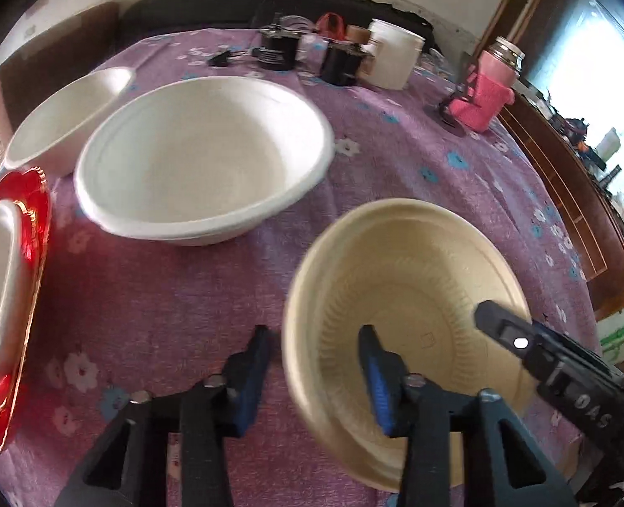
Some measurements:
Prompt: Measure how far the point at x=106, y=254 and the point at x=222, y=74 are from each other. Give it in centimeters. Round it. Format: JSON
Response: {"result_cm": 28}

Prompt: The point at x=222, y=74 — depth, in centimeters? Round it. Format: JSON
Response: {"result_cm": 26}

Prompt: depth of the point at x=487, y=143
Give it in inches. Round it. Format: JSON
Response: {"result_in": 13}

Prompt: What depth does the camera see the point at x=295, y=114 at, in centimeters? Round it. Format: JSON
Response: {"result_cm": 16}

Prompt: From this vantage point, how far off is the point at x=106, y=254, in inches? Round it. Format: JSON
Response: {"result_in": 5}

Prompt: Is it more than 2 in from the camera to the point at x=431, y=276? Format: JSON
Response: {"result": true}

